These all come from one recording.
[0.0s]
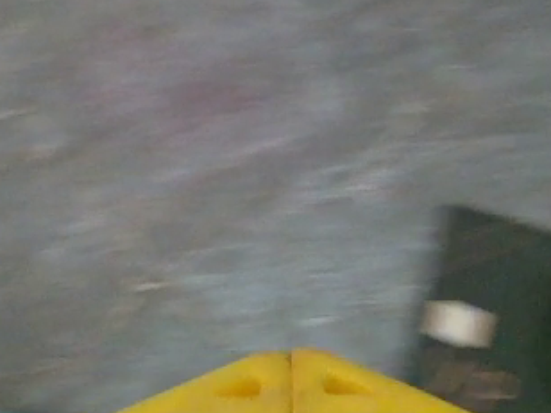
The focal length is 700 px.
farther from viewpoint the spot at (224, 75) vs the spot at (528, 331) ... the spot at (224, 75)
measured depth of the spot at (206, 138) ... 21.7 cm
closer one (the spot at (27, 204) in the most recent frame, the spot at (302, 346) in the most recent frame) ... the spot at (302, 346) in the most recent frame
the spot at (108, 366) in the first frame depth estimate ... 23.5 cm
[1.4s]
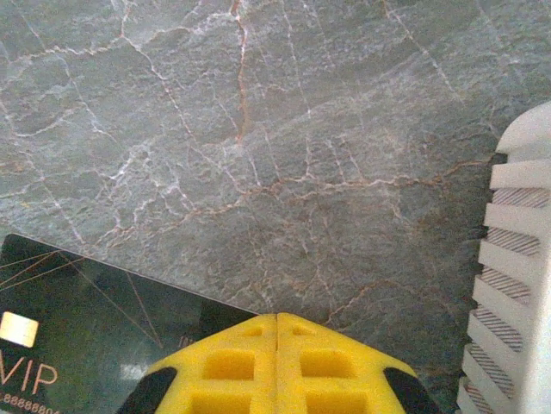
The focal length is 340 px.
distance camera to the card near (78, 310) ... 9.8 cm
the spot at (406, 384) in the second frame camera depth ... 5.9 cm
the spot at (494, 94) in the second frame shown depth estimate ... 8.8 cm
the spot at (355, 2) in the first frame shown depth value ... 19.0 cm
